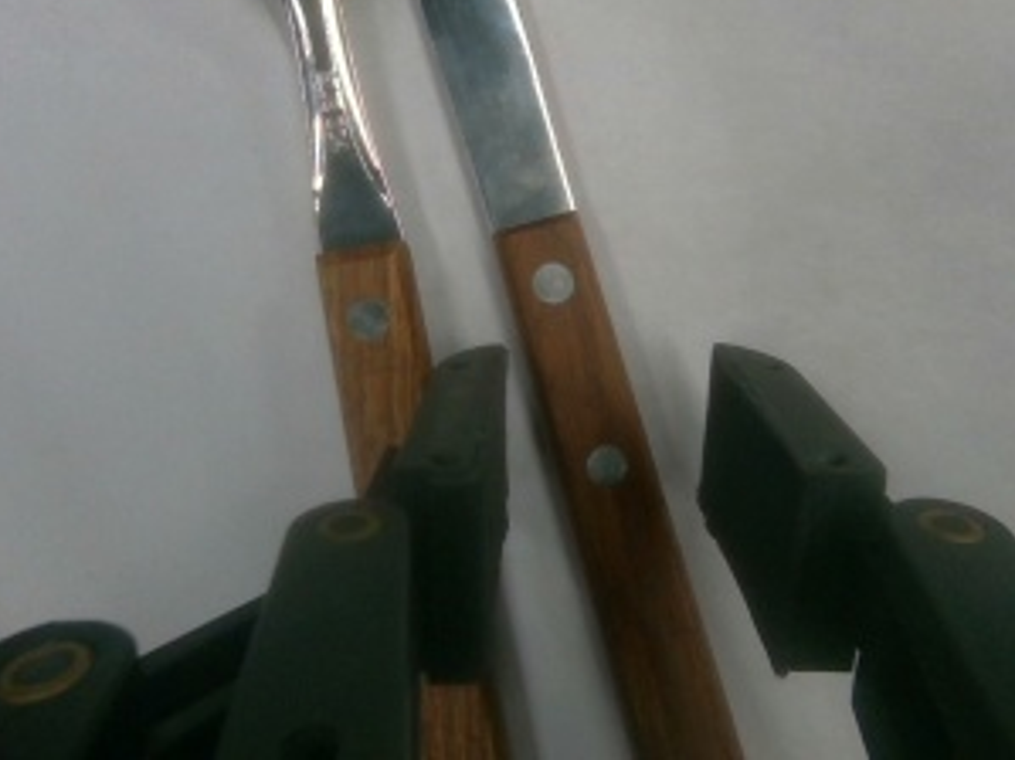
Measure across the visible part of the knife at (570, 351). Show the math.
Actual size ≈ 1.3 cm
Edge pixels: (530, 363), (612, 340)
Size in pixels = √((612 - 530)² + (363 - 340)²) = 85 px
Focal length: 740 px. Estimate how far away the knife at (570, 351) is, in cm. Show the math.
Depth = focal length · actual size / size in pixels = 740 · 1.3 / 85 = 11.3 cm
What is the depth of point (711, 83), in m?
0.12
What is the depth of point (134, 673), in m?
0.06
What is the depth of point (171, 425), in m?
0.12
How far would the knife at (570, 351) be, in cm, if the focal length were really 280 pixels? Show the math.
Depth = focal length · actual size / size in pixels = 280 · 1.3 / 85 = 4.3 cm
